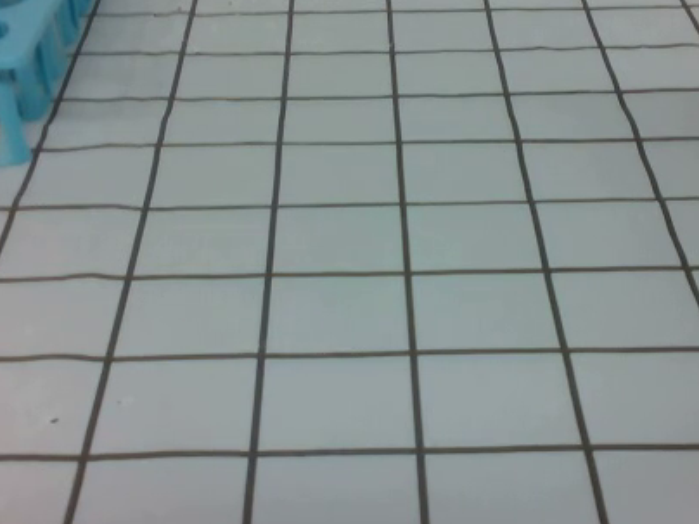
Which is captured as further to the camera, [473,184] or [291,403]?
[473,184]

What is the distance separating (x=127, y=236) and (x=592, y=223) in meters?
0.18

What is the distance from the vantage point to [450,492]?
12.19 inches

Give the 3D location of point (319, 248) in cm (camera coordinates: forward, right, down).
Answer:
(39.5, -1.1, -0.5)

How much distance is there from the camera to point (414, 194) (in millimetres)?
421

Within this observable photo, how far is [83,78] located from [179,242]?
0.421 ft

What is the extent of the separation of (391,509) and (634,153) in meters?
0.21

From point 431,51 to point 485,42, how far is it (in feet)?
0.09

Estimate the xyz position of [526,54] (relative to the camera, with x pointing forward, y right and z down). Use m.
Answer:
(0.505, 0.086, -0.100)

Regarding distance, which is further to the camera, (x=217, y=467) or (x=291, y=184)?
(x=291, y=184)

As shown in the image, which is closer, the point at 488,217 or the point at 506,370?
the point at 506,370

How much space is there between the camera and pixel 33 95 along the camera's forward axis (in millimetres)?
438

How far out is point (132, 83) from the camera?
18.90 inches

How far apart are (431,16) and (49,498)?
324mm

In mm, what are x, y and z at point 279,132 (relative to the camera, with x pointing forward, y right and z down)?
(453, -30, -56)

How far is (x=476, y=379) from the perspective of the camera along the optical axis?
0.34m

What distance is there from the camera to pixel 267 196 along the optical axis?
0.42 m

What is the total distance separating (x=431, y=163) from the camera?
43.7 cm

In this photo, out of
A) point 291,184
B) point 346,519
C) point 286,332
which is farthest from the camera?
point 291,184

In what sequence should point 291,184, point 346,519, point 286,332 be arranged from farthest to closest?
point 291,184, point 286,332, point 346,519

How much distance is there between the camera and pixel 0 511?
0.999 feet

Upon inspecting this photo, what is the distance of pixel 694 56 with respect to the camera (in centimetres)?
50.4
